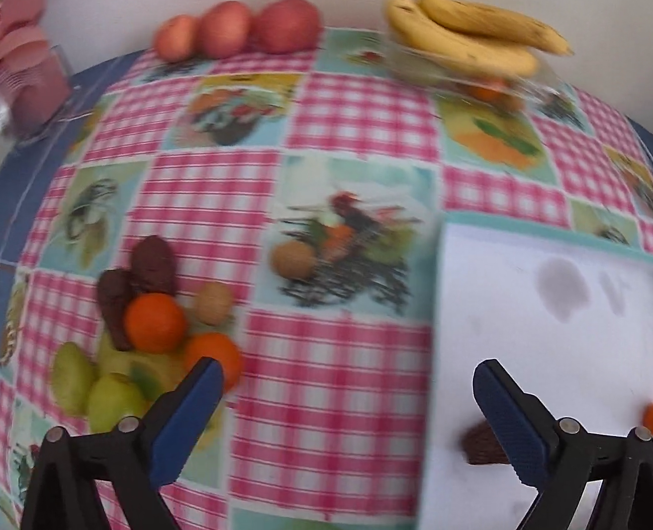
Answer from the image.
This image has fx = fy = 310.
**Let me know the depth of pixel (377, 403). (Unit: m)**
approx. 0.163 m

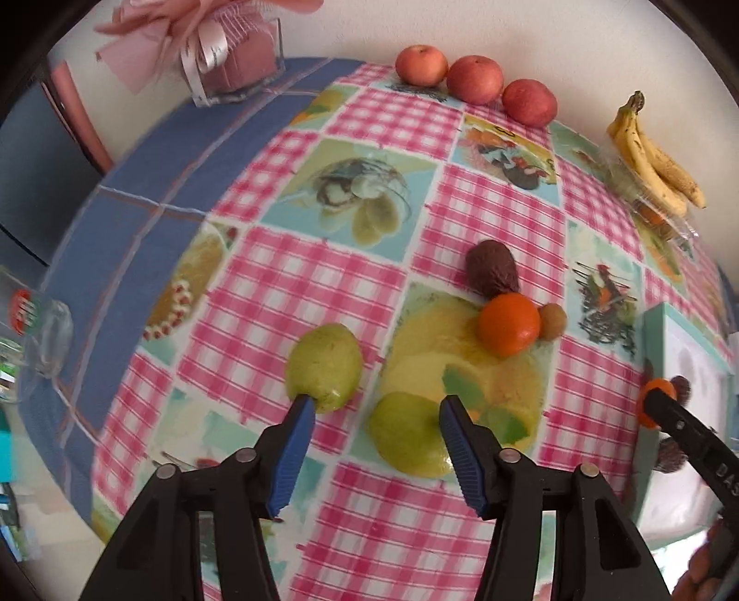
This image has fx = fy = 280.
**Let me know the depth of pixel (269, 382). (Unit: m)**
approx. 0.159 m

